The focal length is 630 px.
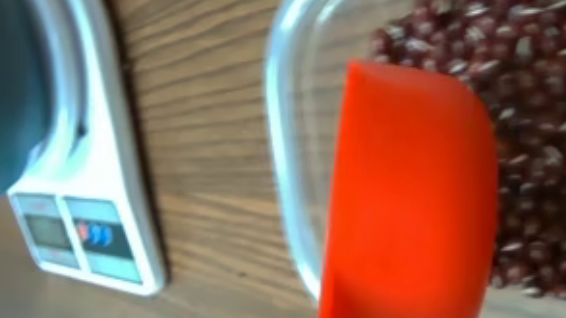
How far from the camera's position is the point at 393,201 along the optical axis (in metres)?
0.10

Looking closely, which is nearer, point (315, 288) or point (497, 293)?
point (315, 288)

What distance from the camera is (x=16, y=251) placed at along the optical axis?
1.754ft

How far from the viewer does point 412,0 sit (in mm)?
183

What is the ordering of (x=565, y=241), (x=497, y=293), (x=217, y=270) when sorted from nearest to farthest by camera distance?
(x=565, y=241) → (x=497, y=293) → (x=217, y=270)

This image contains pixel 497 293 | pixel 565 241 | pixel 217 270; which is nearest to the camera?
pixel 565 241

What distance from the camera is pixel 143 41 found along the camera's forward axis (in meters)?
0.35

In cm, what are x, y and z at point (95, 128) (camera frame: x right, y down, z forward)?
(-10.3, -1.7, 35.7)

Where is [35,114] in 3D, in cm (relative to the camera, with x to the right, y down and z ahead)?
(-12.8, -2.3, 33.8)

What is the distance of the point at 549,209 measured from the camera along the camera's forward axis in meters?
0.17

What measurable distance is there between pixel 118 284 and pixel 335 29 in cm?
27.2

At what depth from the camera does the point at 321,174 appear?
0.617 feet

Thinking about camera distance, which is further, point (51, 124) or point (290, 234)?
point (51, 124)

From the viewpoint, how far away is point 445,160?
0.11 meters

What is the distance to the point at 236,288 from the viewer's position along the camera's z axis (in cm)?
33.6

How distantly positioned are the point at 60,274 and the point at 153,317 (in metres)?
0.12

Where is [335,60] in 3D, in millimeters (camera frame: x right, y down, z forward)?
(15, -28, 183)

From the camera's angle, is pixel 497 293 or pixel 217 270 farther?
pixel 217 270

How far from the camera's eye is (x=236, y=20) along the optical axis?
29.4cm

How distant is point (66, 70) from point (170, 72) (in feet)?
0.18

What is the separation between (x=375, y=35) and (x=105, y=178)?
0.727 ft

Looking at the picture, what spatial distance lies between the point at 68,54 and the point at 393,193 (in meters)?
0.28

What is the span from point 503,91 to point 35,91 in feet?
0.81
